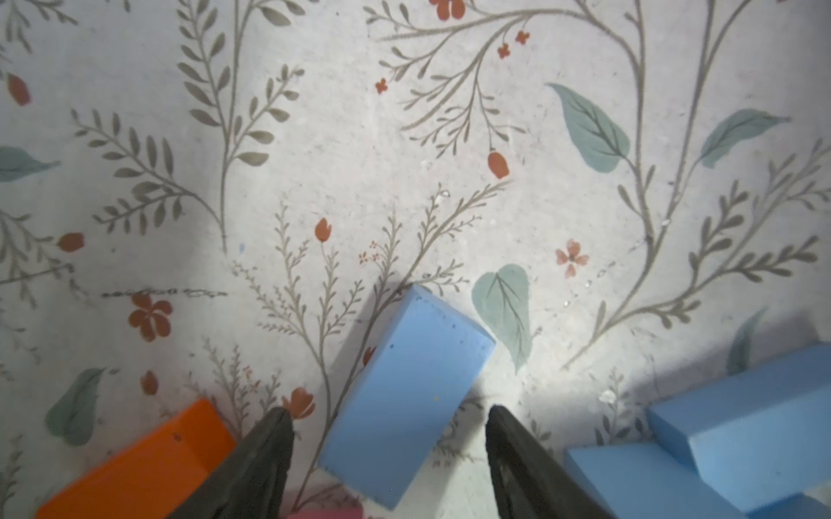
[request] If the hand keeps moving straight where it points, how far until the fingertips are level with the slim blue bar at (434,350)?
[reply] 0.7 cm
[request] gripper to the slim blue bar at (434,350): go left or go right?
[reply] right
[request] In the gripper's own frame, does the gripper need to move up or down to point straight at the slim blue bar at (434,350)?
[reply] up
